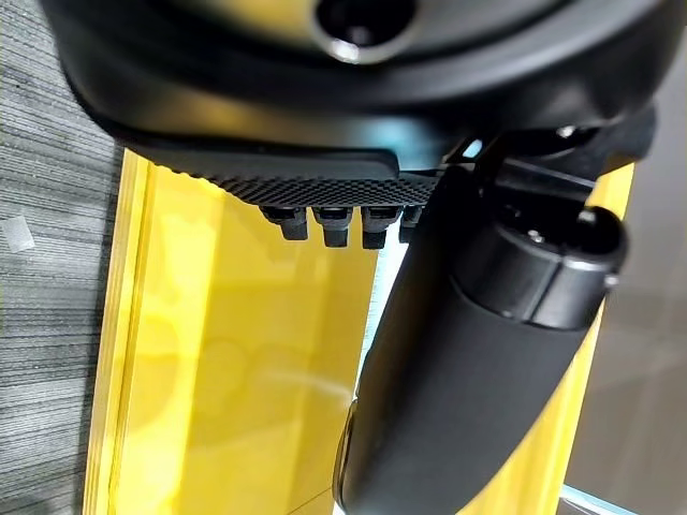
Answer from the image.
[request] delta depth pixel column 46, row 477 vs pixel column 362, row 487? Use cm.
[reply] 39.3 centimeters.
[request] Is pixel column 39, row 392 more remote from the camera than pixel column 122, row 399? (yes/no)
[reply] Yes.
[request] Check whether the distance from the camera to pixel column 55, row 114 is below 100 centimeters. (yes/no)
[reply] Yes.
[request] Which object, pixel column 335, row 92 or pixel column 79, row 355, has more distance to the camera?
[reply] Pixel column 79, row 355.
[request] How much is the distance from pixel column 55, row 114 to pixel column 46, row 477? Use cm.
[reply] 51.9 centimeters.
